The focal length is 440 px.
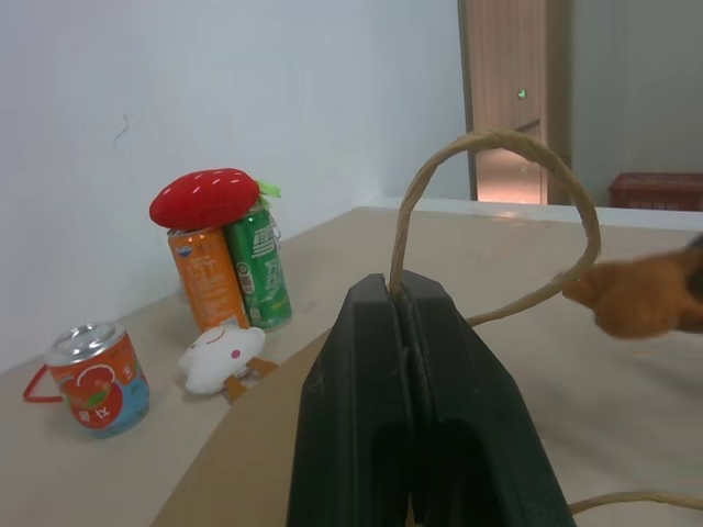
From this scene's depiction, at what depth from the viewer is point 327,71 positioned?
2.818 ft

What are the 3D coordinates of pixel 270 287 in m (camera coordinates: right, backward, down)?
(-0.096, -0.505, 0.027)

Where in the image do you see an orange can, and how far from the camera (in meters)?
[205,278], 0.465 meters

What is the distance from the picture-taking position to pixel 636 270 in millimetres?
236

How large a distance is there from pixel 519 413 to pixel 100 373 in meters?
0.403

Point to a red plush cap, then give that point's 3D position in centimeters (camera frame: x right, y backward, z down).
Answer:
[203,197], at (-15.3, -44.3, -6.9)

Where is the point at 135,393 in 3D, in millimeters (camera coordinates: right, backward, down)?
(-201, -395, 120)

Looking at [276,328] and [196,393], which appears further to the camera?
[276,328]

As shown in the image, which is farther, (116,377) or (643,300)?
(116,377)

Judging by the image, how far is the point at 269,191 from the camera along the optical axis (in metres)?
0.485

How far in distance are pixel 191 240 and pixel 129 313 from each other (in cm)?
26.5

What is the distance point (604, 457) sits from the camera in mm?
281

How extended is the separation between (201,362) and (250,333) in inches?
2.24

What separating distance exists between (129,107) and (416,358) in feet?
2.229

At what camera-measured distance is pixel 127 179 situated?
0.618 metres

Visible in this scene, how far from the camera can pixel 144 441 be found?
0.370 m

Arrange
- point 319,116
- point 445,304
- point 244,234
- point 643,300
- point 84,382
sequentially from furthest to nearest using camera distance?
point 319,116, point 244,234, point 84,382, point 643,300, point 445,304

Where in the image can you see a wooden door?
[512, 100]

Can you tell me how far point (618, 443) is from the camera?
290mm

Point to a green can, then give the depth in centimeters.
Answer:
(259, 267), 49.7 centimeters

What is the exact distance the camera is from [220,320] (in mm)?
476
